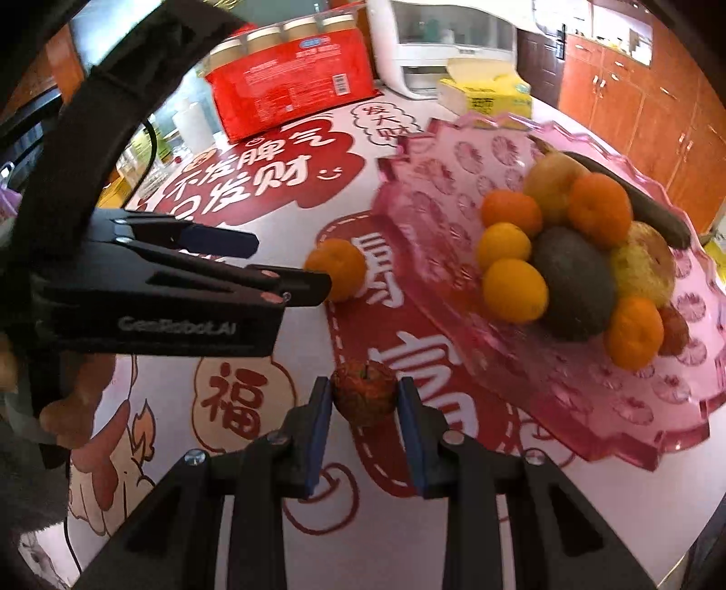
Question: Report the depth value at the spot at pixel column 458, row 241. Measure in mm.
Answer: roughly 160 mm

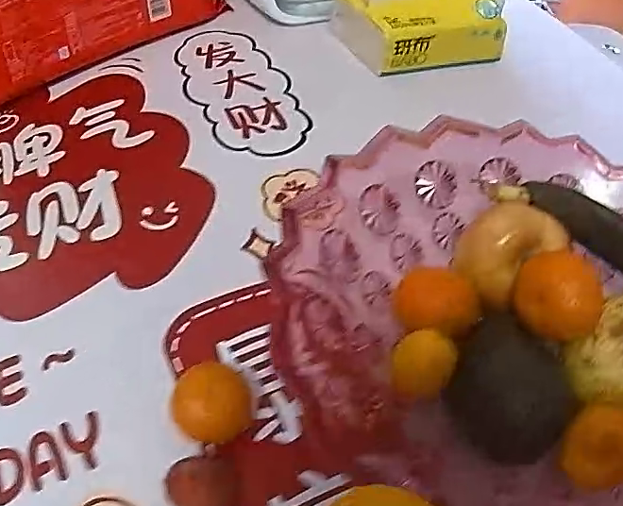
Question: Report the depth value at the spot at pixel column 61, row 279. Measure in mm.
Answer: roughly 342 mm

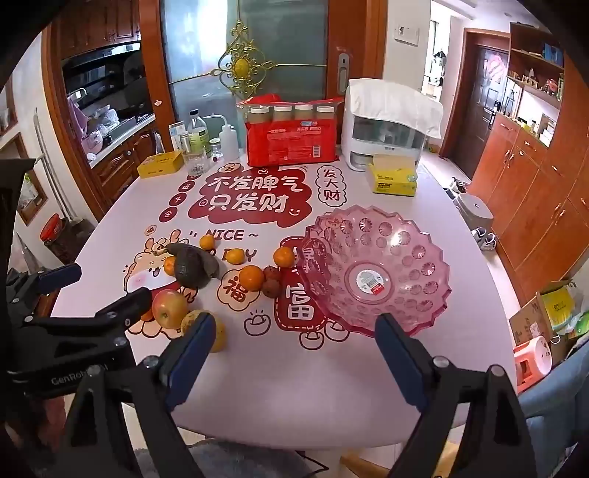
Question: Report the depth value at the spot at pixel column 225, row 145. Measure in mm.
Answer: roughly 679 mm

